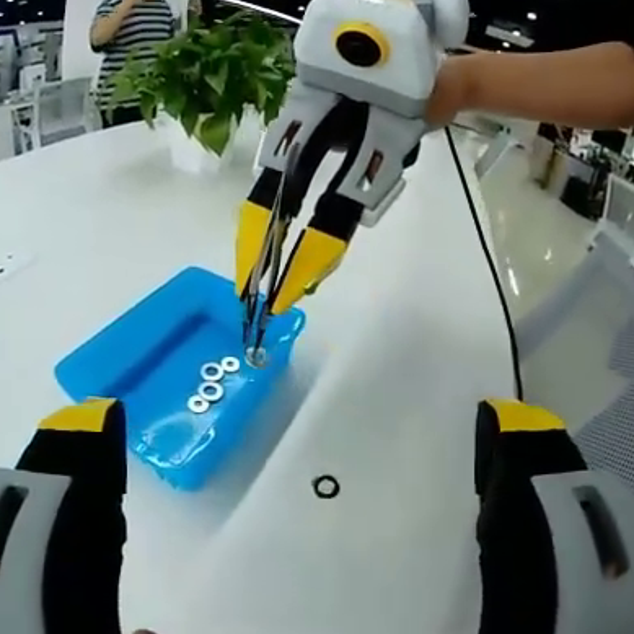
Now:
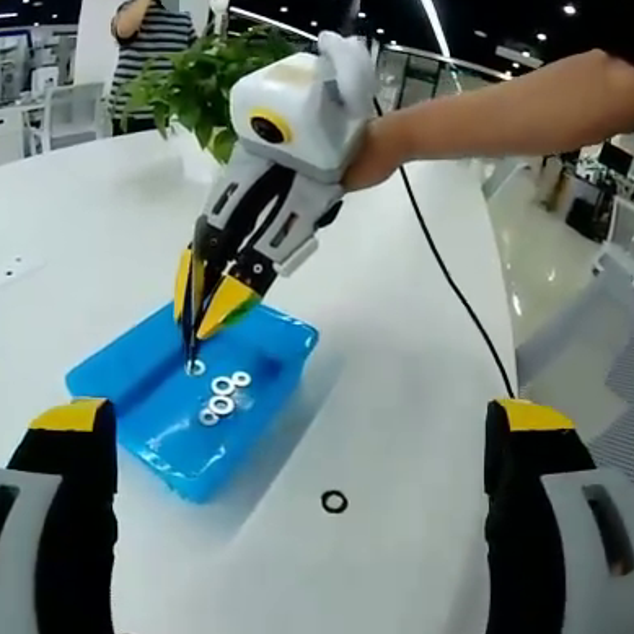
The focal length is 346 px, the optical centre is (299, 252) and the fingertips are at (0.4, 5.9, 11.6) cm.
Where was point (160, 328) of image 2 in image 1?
[149, 315]
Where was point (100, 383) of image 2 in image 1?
[90, 375]
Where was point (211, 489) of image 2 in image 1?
[201, 476]
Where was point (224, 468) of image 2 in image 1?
[214, 454]
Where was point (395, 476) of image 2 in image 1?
[388, 460]
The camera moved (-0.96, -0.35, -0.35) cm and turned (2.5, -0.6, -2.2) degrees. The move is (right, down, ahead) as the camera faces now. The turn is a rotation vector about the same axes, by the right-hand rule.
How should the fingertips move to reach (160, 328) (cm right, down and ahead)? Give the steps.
Same point in image 1: (149, 315)
Lens distortion: too large to triangulate
Depth by eye ≈ 26.8 cm
Right of the camera ≈ -11.6 cm
Down from the camera ≈ 6.4 cm
Offset = (right, down, depth) - fingertips = (-11.6, 6.4, 26.8) - (0.4, 5.9, 11.6) = (-12.0, 0.5, 15.2) cm
Between the fingers? no
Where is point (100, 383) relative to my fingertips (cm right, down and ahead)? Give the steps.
Same point in image 1: (90, 375)
Lens distortion: too large to triangulate
Depth by eye ≈ 21.3 cm
Right of the camera ≈ -14.8 cm
Down from the camera ≈ 9.8 cm
Offset = (right, down, depth) - fingertips = (-14.8, 9.8, 21.3) - (0.4, 5.9, 11.6) = (-15.2, 3.9, 9.7) cm
Between the fingers? no
